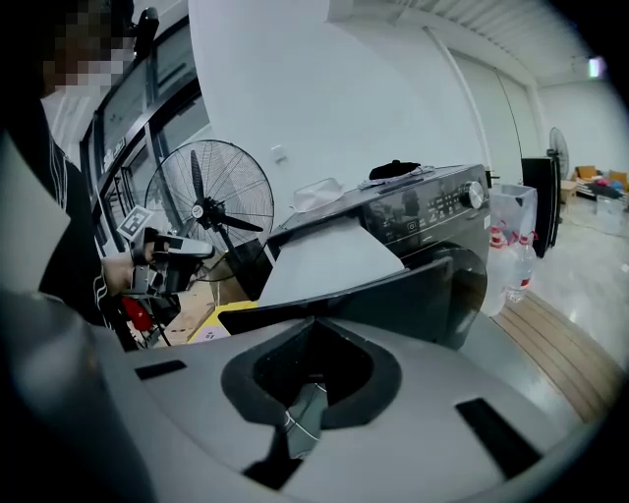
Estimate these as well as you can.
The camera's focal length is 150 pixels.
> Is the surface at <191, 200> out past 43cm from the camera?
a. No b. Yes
b
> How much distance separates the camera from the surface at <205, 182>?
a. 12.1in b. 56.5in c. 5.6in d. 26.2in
d
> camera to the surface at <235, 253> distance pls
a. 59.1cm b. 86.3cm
b
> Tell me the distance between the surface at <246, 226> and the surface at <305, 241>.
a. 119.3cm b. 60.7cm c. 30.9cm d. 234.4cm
b
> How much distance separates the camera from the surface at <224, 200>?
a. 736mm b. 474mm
a
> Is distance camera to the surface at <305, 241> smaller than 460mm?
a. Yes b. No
a
